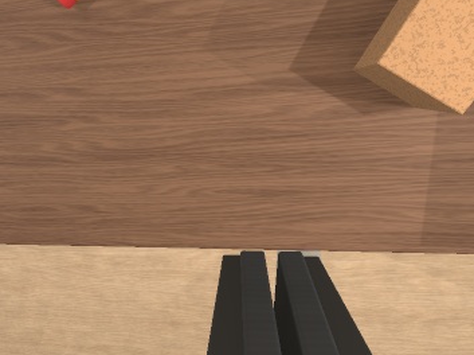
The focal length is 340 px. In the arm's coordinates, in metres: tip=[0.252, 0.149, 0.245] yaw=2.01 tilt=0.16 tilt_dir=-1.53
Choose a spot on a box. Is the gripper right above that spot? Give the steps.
Box: pixel (462, 22)
Spot straight below the gripper: (281, 142)
Error right in the image ≈ 0.104 m
Error up in the image ≈ 0.089 m
Image right, in the arm's axes = (cos(yaw), sin(yaw)) = (cos(2.01), sin(2.01)) = (-0.425, 0.905)
Image up, in the arm's axes = (-sin(yaw), cos(yaw)) = (-0.905, -0.425)
Move = error right × image right + error up × image up = 0.104 × (-0.425, 0.905) + 0.089 × (-0.905, -0.425) = (-0.125, 0.056) m
Target = tip + move = (0.252, 0.149) + (-0.125, 0.056) = (0.127, 0.205) m
Distance to move = √((-0.125)² + 0.056²) = 0.137 m
Lined up (within 0.02 m)? 0.137 ≥ 0.02, so no
